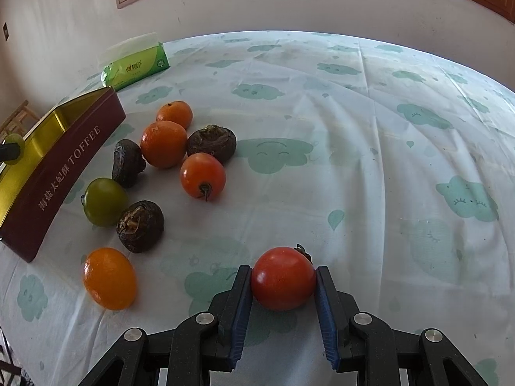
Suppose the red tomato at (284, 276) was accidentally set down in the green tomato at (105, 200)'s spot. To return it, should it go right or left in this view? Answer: right
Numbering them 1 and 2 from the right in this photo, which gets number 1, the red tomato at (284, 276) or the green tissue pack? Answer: the red tomato
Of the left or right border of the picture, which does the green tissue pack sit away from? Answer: right
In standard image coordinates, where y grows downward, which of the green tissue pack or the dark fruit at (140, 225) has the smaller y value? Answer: the green tissue pack
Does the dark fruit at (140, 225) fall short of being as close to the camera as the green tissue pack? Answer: no
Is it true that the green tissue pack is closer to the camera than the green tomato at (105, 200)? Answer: no
